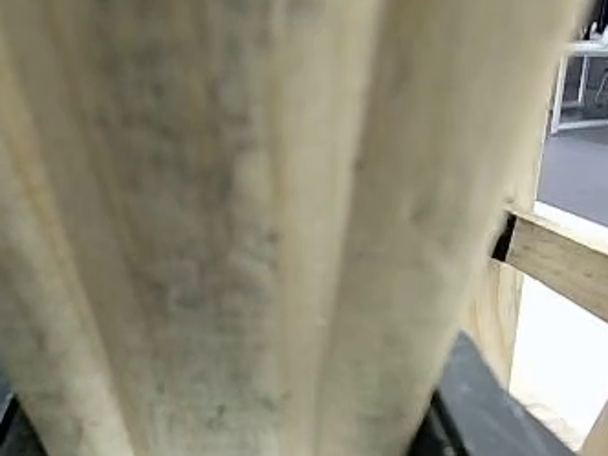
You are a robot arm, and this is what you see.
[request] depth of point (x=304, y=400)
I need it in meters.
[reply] Estimated at 0.058 meters.
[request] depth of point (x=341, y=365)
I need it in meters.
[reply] Approximately 0.056 meters.
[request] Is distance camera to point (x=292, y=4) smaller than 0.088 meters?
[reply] yes
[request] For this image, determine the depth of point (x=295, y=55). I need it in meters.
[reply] It's about 0.042 meters away.
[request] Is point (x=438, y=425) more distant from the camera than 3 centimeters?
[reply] yes
